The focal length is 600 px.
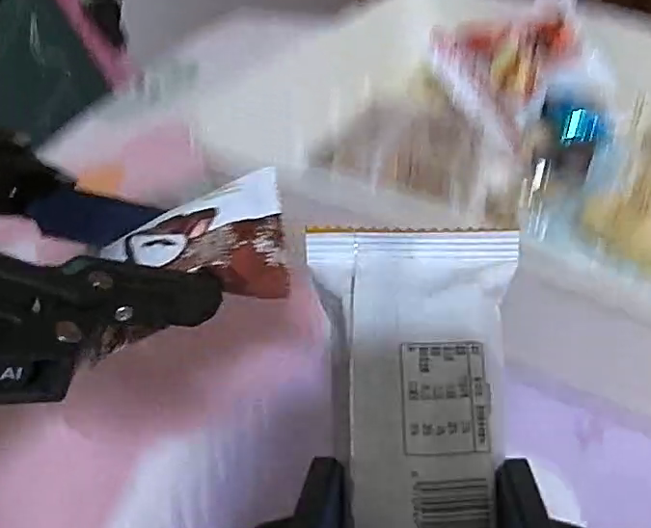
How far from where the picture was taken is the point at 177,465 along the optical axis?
0.26 metres

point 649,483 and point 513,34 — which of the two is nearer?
point 649,483

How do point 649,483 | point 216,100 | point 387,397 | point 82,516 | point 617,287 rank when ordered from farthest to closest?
point 216,100
point 82,516
point 649,483
point 617,287
point 387,397

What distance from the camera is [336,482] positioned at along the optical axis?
107mm

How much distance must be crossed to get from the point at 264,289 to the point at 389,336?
75mm

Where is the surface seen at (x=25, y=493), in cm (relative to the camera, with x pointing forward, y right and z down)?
(26.1, -16.0, 11.2)

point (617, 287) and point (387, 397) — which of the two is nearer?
point (387, 397)

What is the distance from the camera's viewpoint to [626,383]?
21.3cm

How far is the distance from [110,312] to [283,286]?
66mm

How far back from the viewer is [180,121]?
0.49 metres

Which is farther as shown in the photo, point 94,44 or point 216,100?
point 94,44

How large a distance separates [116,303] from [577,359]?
0.18 metres

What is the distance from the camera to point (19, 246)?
410mm

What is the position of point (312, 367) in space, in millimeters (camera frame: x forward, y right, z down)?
(284, -6, 50)

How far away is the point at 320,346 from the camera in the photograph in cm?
29.3

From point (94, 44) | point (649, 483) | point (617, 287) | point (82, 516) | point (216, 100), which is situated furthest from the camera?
point (94, 44)

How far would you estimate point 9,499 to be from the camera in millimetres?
260

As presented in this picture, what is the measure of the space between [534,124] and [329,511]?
0.33 m

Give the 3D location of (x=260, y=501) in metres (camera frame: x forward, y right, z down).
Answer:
(0.240, -0.030, 0.101)

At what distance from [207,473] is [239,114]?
0.19 meters

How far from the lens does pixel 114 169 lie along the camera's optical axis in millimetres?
455

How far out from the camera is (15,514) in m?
0.25
